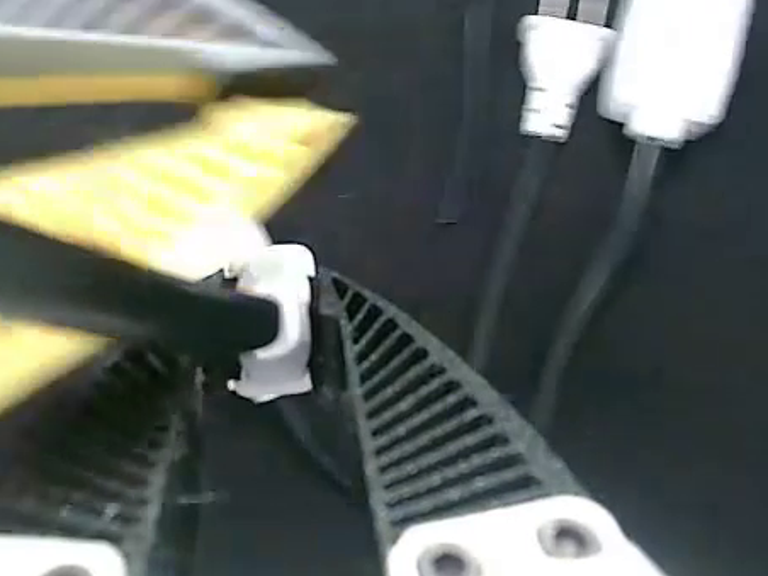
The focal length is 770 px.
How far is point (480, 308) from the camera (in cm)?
23.1
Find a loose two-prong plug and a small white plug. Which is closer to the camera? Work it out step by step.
Loose two-prong plug: at (559, 58), depth ≈ 24.7 cm
Small white plug: at (293, 349), depth ≈ 11.9 cm
Comparison: 11.9 < 24.7
Closer to the camera: small white plug
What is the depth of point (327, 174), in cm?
24.5
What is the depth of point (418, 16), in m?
0.262
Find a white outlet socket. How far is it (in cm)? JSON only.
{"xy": [678, 50], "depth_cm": 23.5}
